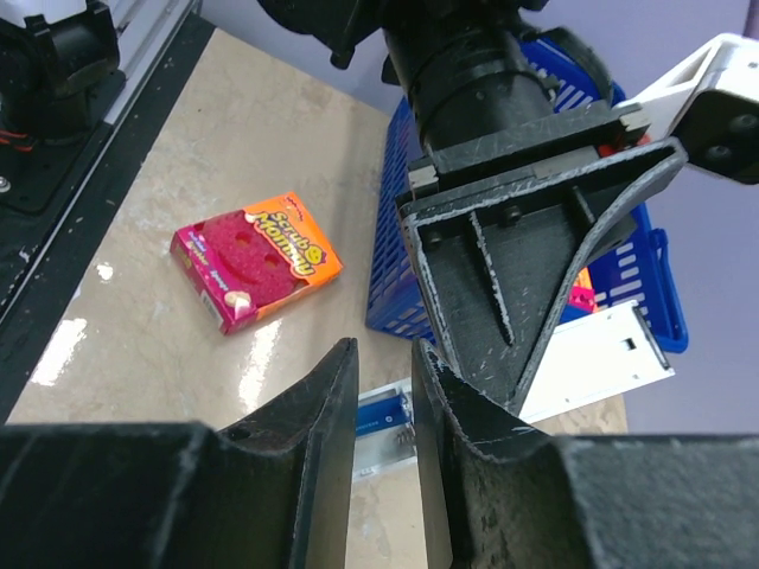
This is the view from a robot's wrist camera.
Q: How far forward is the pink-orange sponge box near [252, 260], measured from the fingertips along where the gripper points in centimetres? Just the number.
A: 23.1
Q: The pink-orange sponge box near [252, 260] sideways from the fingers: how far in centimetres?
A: 13.2 to the left
